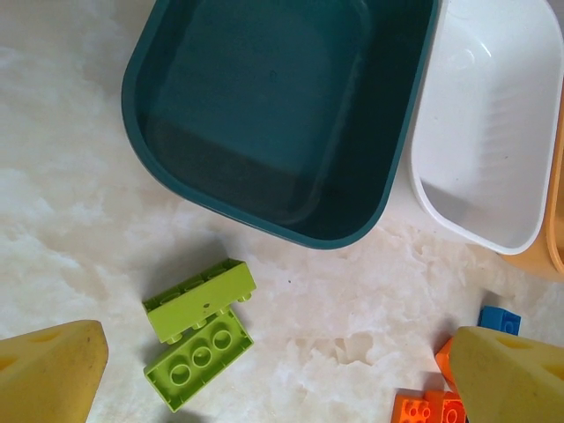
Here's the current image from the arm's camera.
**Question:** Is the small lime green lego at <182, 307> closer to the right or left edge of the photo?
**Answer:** left

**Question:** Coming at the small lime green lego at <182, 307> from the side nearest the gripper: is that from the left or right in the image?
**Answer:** right

